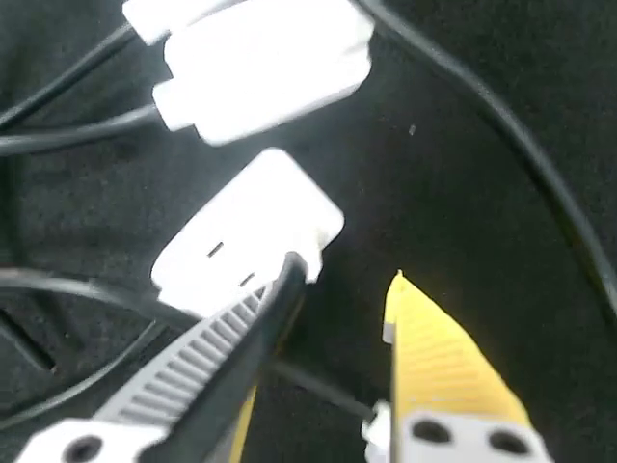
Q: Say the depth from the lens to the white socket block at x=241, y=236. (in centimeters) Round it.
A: 12 cm
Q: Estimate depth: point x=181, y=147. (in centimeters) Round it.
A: 12 cm
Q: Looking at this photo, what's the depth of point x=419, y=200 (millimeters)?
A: 134 mm
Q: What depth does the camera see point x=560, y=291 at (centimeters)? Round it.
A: 14 cm
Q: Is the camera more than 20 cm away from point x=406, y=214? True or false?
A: false
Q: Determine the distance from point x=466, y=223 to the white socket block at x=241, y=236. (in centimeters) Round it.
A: 7 cm
